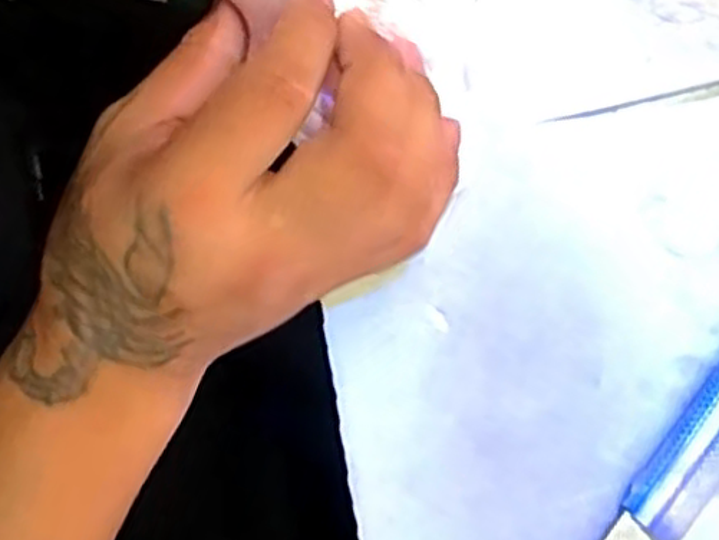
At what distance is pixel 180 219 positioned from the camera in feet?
0.839

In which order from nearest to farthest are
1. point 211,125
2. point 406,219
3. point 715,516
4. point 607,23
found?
1. point 211,125
2. point 406,219
3. point 715,516
4. point 607,23

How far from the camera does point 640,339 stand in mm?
381

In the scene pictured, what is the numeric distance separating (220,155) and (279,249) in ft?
0.103

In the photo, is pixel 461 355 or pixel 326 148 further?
pixel 461 355

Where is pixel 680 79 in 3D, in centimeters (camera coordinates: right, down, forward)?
(14.2, -8.4, 40.1)

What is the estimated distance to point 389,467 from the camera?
38.0cm

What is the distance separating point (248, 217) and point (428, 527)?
175 millimetres

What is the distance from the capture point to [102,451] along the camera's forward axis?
0.309 m

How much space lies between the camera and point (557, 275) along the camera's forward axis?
0.386 metres

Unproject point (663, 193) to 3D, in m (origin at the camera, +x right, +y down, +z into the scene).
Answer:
(0.131, -0.033, 0.392)

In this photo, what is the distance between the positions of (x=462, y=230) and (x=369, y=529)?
128 millimetres

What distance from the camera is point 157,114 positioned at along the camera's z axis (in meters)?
0.295

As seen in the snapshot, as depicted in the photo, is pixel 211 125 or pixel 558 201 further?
pixel 558 201

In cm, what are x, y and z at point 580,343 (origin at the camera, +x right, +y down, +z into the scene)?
(9.2, 3.1, 38.2)

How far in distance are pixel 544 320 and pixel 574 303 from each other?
0.048ft

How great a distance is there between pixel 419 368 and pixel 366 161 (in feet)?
0.495

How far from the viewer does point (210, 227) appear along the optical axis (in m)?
0.257

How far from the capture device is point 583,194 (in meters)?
0.390

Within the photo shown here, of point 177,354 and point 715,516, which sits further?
point 715,516

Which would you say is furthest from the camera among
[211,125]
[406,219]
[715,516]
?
[715,516]

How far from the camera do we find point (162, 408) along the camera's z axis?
315mm

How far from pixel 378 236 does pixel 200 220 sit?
5.6 cm
